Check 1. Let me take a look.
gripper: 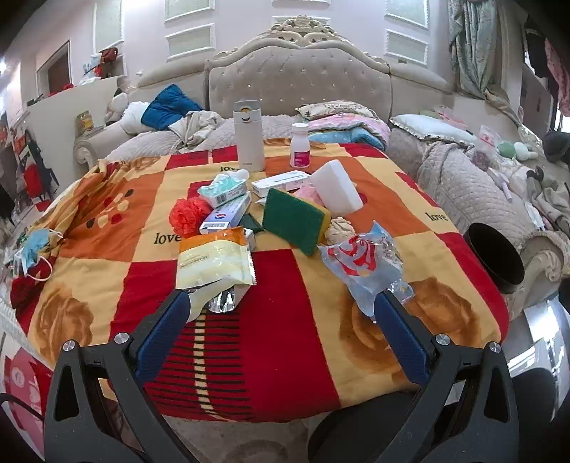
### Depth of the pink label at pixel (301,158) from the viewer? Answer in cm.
~50.6 cm

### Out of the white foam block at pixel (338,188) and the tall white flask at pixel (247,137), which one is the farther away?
the tall white flask

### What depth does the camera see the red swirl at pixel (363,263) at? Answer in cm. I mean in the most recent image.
~22.7 cm

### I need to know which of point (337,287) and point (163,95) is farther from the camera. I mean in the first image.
point (163,95)

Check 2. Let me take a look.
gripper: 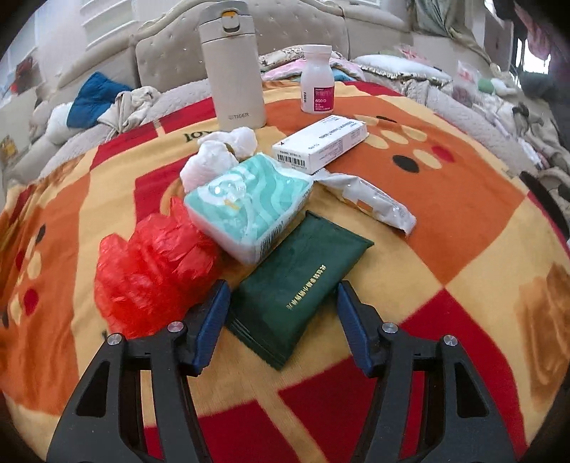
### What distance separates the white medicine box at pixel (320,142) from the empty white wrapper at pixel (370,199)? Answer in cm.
~7.0 cm

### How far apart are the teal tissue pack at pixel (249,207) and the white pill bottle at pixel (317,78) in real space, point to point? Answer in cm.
~24.0 cm

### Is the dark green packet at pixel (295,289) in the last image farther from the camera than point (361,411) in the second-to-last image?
no

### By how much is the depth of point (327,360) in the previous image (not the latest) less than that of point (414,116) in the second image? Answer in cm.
9.1 cm

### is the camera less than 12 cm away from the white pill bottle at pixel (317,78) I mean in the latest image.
no

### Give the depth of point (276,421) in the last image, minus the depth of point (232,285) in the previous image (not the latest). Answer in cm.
-14.1 cm

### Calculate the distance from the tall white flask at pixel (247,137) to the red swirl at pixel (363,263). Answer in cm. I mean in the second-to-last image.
~37.1 cm

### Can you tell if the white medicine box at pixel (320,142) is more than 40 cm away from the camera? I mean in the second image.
no

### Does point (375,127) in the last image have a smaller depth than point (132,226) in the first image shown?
yes

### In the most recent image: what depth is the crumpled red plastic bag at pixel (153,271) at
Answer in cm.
~8.3 cm

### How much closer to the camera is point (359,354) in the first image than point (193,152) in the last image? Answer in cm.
3.0 cm

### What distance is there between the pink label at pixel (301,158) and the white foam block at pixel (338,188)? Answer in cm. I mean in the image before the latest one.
~21.5 cm

